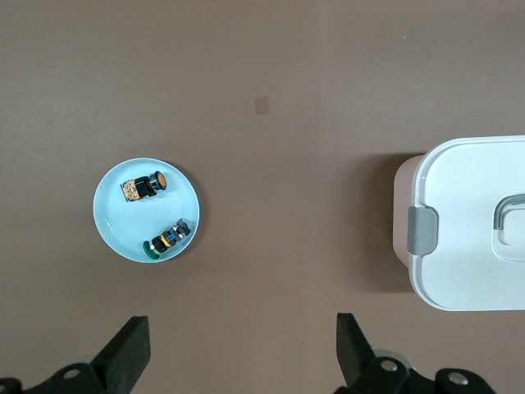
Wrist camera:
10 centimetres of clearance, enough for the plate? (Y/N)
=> N
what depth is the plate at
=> 56.7 centimetres
